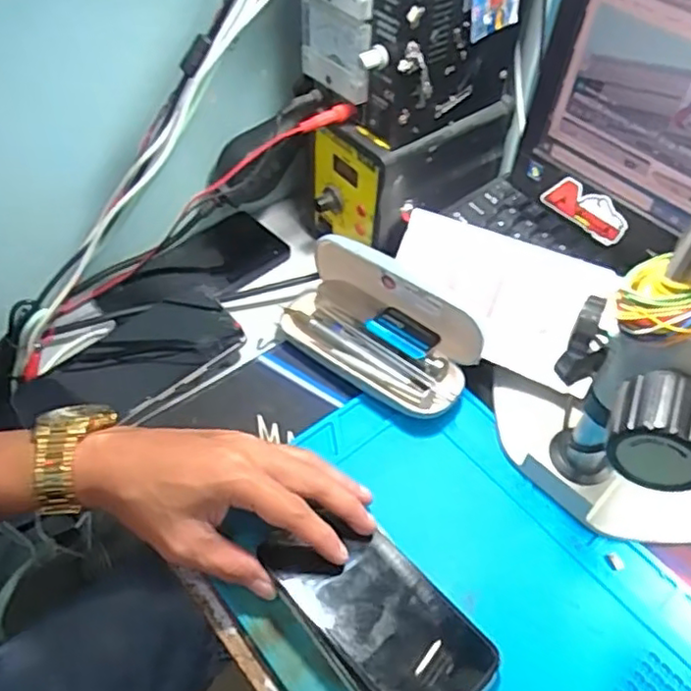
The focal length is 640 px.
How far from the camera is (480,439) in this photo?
0.477m

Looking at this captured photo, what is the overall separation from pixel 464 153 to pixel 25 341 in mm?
378

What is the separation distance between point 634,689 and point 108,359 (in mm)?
455

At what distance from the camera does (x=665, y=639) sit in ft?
1.286

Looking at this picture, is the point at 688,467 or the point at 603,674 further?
the point at 603,674

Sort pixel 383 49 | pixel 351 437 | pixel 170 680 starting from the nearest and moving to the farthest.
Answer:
pixel 383 49, pixel 351 437, pixel 170 680

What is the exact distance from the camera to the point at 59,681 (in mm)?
543

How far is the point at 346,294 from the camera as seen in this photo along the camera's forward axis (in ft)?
1.800

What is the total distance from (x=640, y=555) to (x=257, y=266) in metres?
0.394

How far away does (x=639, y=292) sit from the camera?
320 millimetres

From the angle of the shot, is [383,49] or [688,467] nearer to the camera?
[688,467]

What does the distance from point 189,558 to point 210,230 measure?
339mm

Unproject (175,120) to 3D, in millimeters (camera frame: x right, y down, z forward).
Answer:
(-110, -147, 421)

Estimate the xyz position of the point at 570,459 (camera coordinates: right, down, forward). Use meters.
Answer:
(0.155, 0.078, 0.433)

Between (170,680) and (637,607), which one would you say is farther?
(170,680)

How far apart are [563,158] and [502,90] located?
0.093 meters

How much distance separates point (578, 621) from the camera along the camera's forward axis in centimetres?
39.9

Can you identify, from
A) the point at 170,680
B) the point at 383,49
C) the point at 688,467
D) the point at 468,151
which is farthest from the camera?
the point at 170,680

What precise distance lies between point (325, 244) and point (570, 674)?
34.6 centimetres

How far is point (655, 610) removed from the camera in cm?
40.3

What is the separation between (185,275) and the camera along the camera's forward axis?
0.597 meters

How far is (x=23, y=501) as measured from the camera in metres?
0.383

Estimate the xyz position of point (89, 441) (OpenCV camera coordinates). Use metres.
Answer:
(-0.149, 0.056, 0.389)
